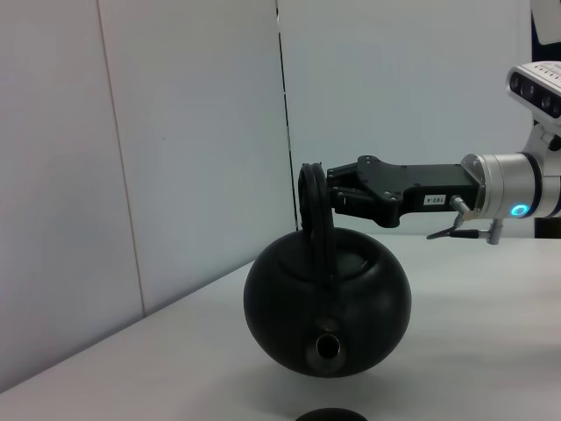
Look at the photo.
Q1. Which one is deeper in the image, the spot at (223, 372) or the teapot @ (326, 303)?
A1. The spot at (223, 372)

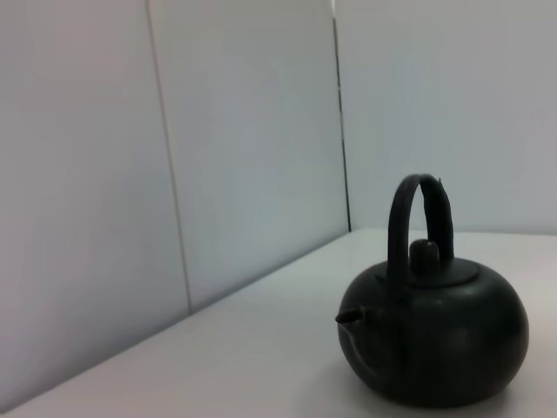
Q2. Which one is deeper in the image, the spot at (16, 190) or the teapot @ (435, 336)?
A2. The spot at (16, 190)

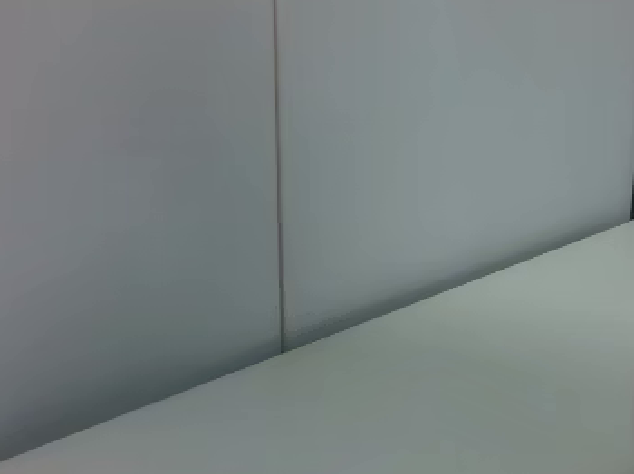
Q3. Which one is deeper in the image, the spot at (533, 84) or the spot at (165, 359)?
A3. The spot at (533, 84)

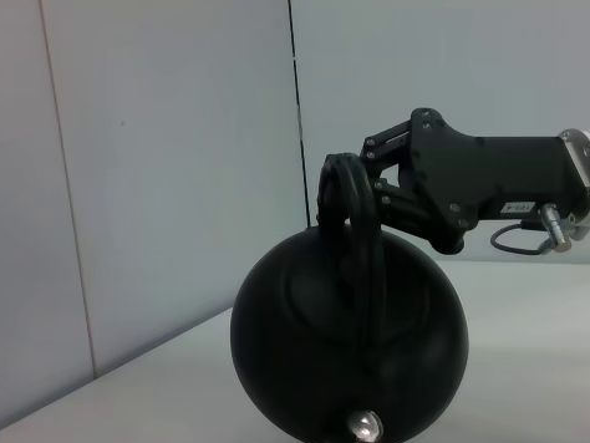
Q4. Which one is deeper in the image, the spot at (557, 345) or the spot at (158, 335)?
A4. The spot at (158, 335)

